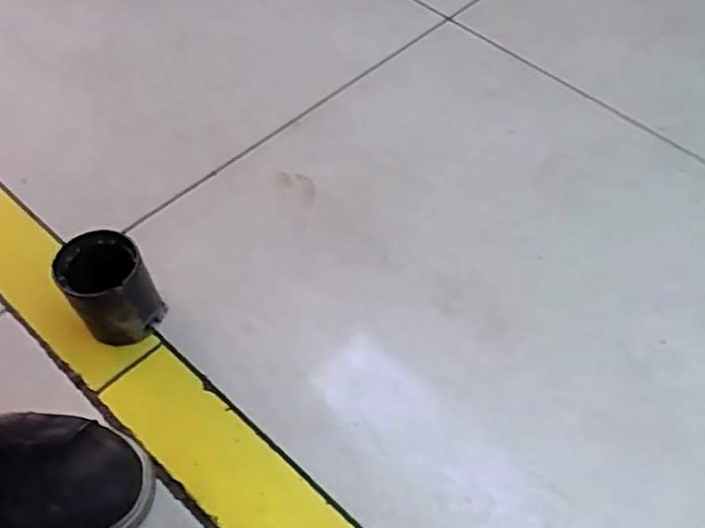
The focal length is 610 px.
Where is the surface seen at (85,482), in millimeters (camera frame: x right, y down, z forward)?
(-198, 164, 459)

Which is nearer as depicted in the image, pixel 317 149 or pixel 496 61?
pixel 317 149

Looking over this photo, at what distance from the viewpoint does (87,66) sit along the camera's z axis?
818mm

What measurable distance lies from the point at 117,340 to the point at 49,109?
1.144ft

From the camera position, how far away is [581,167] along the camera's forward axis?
708 mm

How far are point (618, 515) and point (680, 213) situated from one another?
1.150 ft

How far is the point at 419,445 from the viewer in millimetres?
530

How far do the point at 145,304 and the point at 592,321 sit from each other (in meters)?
0.428

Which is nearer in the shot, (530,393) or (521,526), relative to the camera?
(521,526)

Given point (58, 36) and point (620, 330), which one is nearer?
point (620, 330)

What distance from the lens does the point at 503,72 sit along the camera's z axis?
804 millimetres

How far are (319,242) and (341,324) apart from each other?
3.94 inches

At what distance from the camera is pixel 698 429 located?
53.6cm

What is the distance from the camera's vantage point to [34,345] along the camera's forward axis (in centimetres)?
58.4

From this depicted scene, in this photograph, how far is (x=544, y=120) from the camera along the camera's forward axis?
0.743 meters

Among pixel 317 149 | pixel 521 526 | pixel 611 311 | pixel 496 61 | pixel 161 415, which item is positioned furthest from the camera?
pixel 496 61

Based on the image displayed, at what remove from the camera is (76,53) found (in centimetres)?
83.2

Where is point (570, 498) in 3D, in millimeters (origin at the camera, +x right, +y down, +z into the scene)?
(186, 199, 495)

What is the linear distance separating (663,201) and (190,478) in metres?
0.573

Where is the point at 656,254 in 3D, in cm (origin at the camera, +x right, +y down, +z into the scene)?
(32.4, -1.0, 63.0)

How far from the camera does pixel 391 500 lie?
19.67 inches

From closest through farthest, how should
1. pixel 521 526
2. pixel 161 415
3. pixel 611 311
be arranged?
pixel 521 526 < pixel 161 415 < pixel 611 311

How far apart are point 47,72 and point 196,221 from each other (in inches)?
12.64
